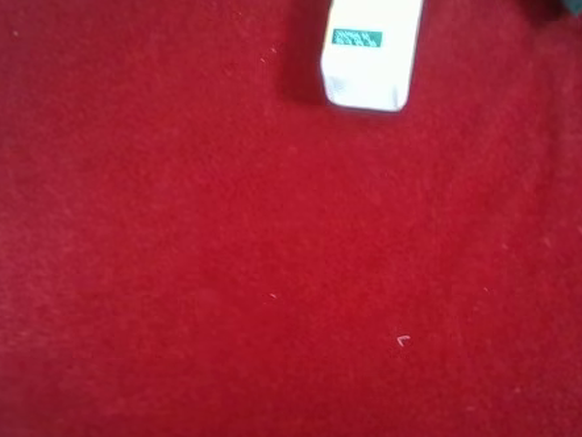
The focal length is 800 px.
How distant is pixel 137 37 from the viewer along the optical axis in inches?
17.29

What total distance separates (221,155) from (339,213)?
6.8 centimetres

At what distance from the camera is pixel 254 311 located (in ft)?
1.268

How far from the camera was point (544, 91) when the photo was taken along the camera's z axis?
40.9 centimetres

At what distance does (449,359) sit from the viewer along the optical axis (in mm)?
371

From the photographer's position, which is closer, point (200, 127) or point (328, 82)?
point (328, 82)

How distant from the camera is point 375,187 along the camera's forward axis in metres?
0.401

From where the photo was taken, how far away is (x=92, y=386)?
38.2 centimetres

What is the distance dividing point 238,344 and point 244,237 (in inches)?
2.11

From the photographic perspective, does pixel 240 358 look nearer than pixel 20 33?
Yes

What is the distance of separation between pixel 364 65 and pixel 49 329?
0.198 m

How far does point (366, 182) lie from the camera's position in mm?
402

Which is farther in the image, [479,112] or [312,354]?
[479,112]

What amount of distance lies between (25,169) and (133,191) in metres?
0.059

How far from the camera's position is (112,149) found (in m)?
0.420

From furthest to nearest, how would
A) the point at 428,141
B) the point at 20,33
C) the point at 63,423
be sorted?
the point at 20,33
the point at 428,141
the point at 63,423

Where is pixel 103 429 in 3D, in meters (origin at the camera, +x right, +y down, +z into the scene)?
(-0.088, 0.099, 0.374)

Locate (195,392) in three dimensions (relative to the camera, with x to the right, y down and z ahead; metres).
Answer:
(-0.045, 0.082, 0.376)

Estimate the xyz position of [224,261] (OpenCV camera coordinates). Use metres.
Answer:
(-0.033, 0.021, 0.396)

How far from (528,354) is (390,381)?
6.4 cm

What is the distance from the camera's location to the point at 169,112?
42.4 cm

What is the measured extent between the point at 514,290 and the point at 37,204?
241 mm

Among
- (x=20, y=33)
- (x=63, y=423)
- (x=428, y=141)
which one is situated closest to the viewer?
(x=63, y=423)
